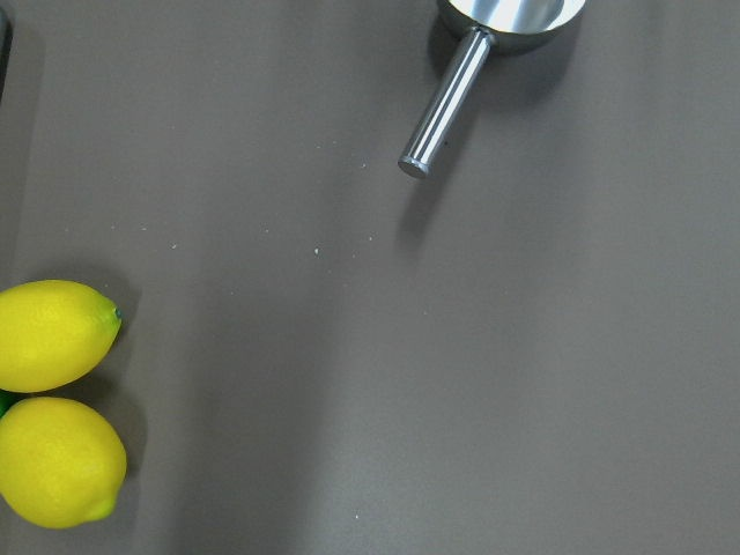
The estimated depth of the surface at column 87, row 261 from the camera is 37.0 cm.
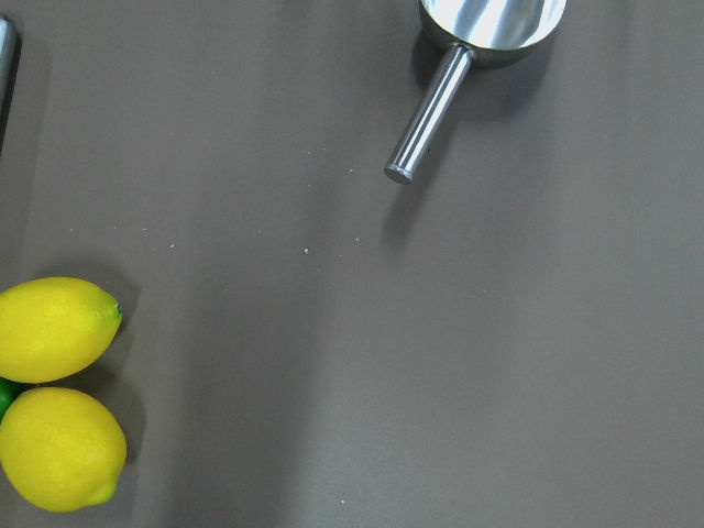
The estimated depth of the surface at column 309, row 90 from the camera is 37.5 cm.
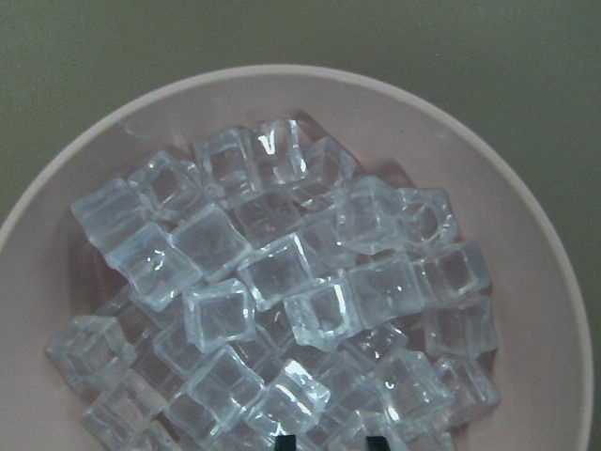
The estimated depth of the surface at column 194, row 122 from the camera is 15.3 cm.
